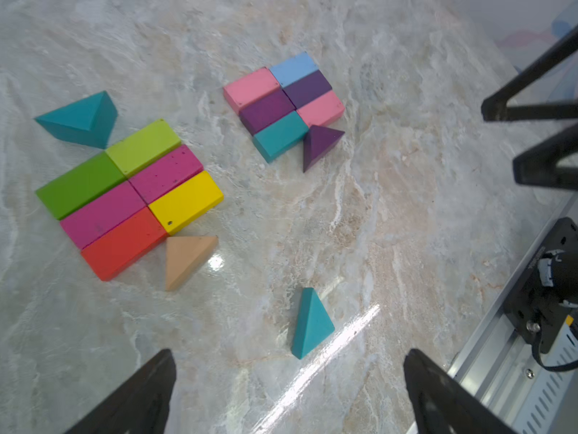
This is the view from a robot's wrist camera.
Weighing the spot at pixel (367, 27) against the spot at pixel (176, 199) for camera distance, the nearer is the spot at pixel (176, 199).
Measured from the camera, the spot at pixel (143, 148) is 23.2 centimetres away.
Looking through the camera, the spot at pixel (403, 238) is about 29.5 centimetres away.
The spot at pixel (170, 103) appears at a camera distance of 26.6 centimetres.
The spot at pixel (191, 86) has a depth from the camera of 27.7 centimetres.
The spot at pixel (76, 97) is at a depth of 24.4 centimetres.
